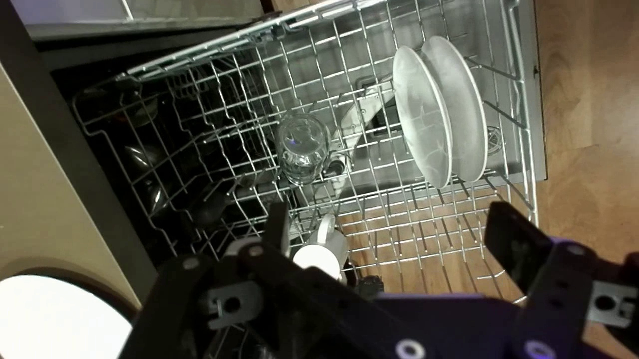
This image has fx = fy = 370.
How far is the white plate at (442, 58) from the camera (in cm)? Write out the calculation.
Physical size ≈ 17.8 cm
Edge pixels: (440, 37), (478, 179)
Size in pixels = √((478 − 440)² + (179 − 37)²) = 147 px
Depth = focal length × physical size ÷ size in pixels = 370 × 17.8 ÷ 147 = 44.8 cm
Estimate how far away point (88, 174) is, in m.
0.36
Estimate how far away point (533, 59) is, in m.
0.86
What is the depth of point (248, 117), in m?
0.65
